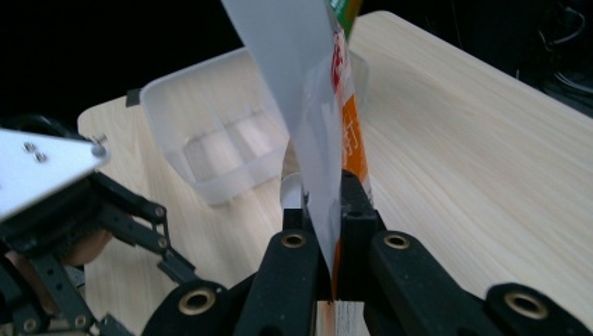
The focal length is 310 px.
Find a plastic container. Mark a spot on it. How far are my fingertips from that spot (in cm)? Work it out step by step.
Where the fingertips would meet: pixel (320, 185), depth ≈ 11.2 cm
Plastic container: pixel (209, 105), depth ≈ 40.0 cm
Forward = object depth - fingertip depth = 40.0 - 11.2 = 28.8 cm
Right of the fingertips ≈ -12.3 cm
Down from the fingertips ≈ -8.8 cm
Straight-line distance = √(forward² + right² + down²) = √(28.8² + (-12.3)² + (-8.8)²) = 32.5 cm
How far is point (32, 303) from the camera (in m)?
0.168
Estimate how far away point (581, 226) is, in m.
0.290
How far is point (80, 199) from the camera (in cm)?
19.5
